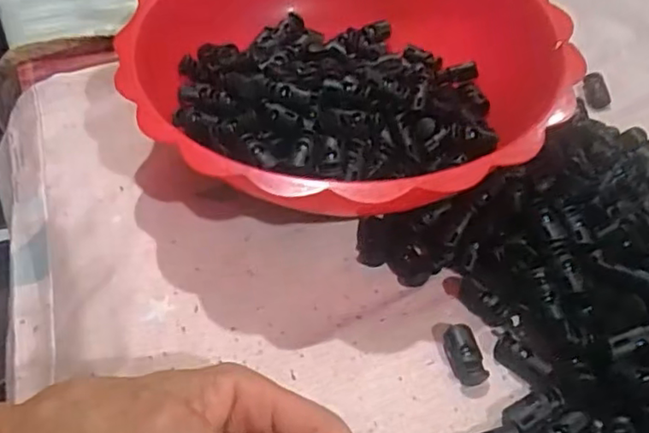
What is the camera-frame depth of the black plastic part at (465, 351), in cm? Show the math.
Opposite edges: (451, 324), (475, 386)
Physical size across the line of sight ≈ 3.0 cm
Size in the image = √((475 − 451)² + (386 − 324)²) = 66 px
Focal length ≈ 620 px
Distance = focal length × physical size ÷ size in the image = 620 × 3.0 ÷ 66 = 28.2 cm
